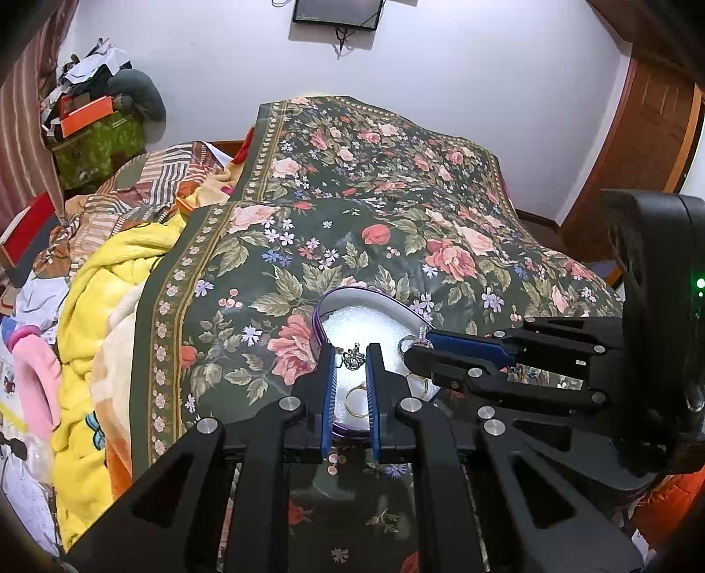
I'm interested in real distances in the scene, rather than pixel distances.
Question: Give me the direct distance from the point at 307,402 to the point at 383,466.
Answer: 9.2 centimetres

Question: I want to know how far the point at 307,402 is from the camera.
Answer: 8.0 centimetres

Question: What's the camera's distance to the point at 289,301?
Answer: 20.3 centimetres

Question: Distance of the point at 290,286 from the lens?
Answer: 21.4 centimetres

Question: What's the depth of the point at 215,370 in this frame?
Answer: 15.3 centimetres

